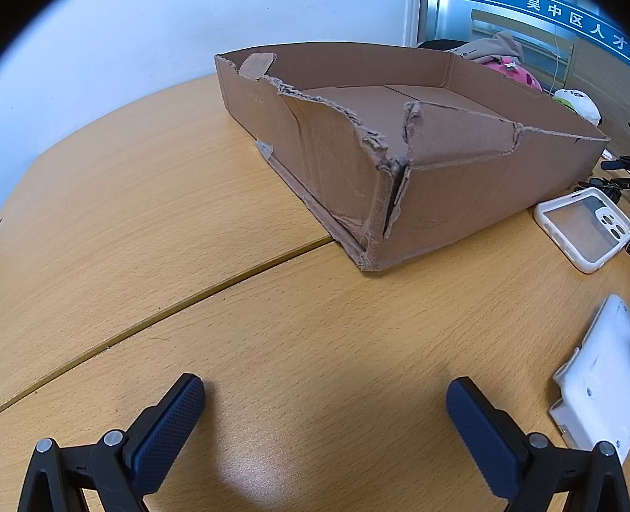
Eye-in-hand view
Q1. is the camera less than 10 cm away from the point at 350,59
Reply YES or NO.
A1. NO

Q2. How far do you reckon the point at 110,359 is from the point at 414,436? In cm, please.
A2. Around 17.3 cm

Q3. Give me the depth of the point at 296,413. In cm, please.
A3. Around 11.7 cm

Q4. How far does the point at 110,359 lie from the point of view of this shot? In cm, please.
A4. Around 13.3 cm

Q5. Estimate the camera's range to the point at 191,161. In cm, please.
A5. Around 28.2 cm

